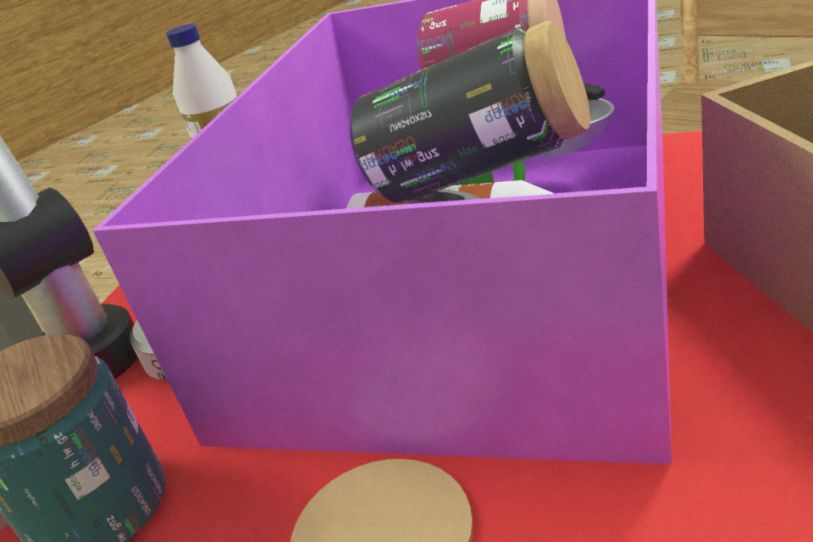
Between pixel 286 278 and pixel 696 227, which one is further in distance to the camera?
pixel 696 227

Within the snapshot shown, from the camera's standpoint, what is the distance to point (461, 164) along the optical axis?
18.90 inches

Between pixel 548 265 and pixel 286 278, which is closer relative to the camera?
pixel 548 265

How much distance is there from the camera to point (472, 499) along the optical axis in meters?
0.435

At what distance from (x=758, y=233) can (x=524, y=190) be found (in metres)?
0.162

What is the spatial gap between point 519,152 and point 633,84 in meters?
0.295

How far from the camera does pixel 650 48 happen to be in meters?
0.481

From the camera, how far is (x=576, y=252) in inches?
14.33

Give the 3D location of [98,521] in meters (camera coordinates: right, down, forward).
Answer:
(-0.175, 0.142, 0.442)

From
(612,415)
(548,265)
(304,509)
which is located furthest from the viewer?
(304,509)

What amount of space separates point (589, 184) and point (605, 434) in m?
0.328

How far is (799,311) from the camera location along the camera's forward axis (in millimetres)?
492

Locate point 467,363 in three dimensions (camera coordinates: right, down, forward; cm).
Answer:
(3.3, 5.0, 42.1)

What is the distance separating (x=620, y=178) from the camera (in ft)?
2.290

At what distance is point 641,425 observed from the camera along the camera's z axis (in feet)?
1.361

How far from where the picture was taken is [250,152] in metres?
0.593

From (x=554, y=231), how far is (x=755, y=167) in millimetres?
206

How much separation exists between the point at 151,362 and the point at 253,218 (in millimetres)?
231

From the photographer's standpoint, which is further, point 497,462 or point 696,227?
point 696,227

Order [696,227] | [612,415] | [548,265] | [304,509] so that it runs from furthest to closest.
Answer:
[696,227] → [304,509] → [612,415] → [548,265]

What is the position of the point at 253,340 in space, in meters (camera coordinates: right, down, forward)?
(-0.089, 0.040, 0.452)

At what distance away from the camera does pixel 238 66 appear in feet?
14.262

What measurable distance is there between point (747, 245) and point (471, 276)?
9.72 inches
